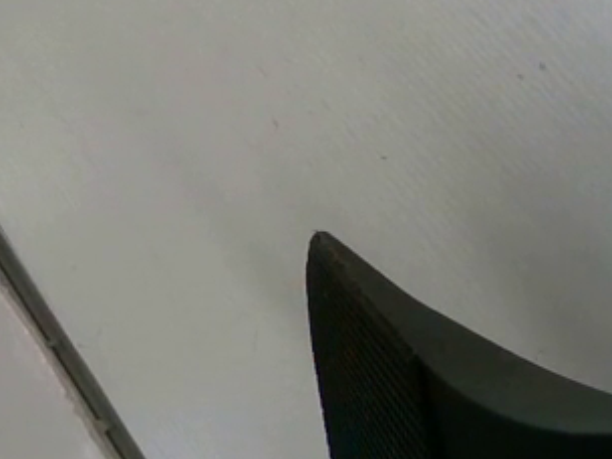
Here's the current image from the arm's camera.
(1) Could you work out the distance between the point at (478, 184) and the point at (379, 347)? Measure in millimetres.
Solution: The point at (379, 347) lies at a distance from the point at (478, 184) of about 222 mm.
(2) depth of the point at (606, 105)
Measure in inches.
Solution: Looking through the camera, the point at (606, 105) is about 11.1 in away.
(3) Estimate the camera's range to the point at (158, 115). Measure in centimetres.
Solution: The point at (158, 115) lies at roughly 38.3 cm from the camera.
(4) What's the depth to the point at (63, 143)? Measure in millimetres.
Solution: The estimated depth of the point at (63, 143) from the camera is 421 mm.
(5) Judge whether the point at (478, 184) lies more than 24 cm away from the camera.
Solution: Yes
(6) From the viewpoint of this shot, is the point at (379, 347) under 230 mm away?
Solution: Yes
